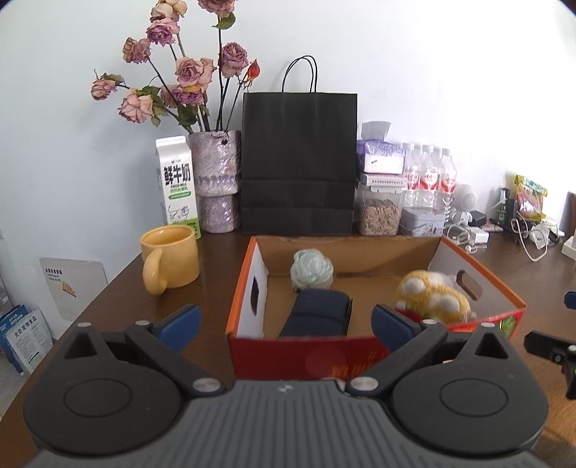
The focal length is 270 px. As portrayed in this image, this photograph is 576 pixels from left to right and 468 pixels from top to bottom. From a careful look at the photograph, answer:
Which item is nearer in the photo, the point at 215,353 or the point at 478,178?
the point at 215,353

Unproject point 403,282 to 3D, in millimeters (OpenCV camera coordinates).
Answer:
(145, 52, 306)

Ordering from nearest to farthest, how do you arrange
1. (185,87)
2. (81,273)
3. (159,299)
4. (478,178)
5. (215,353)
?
1. (215,353)
2. (159,299)
3. (185,87)
4. (478,178)
5. (81,273)

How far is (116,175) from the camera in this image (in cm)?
68.4

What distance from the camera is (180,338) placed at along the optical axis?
0.108m

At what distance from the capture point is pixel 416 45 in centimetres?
53.3

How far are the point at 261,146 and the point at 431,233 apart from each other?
453mm

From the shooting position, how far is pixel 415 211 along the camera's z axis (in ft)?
1.973

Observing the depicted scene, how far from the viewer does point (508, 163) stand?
0.637 metres

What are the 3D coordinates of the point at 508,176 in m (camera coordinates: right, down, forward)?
(0.748, -0.215, 0.653)

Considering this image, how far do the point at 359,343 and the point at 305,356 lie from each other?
46 millimetres

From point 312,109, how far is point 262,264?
1.149 ft

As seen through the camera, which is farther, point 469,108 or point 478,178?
point 478,178

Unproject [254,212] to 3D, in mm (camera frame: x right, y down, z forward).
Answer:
(-73, -63, 610)

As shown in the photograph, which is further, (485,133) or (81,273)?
(81,273)

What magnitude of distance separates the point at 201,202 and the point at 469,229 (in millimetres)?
689

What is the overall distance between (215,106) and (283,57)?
0.710 feet

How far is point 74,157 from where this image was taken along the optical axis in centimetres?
65.7

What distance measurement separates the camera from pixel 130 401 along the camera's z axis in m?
0.046

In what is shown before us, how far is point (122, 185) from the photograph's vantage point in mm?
696

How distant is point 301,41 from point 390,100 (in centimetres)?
27.9

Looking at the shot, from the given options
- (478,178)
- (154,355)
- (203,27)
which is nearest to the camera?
(154,355)

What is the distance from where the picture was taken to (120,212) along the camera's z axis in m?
0.728
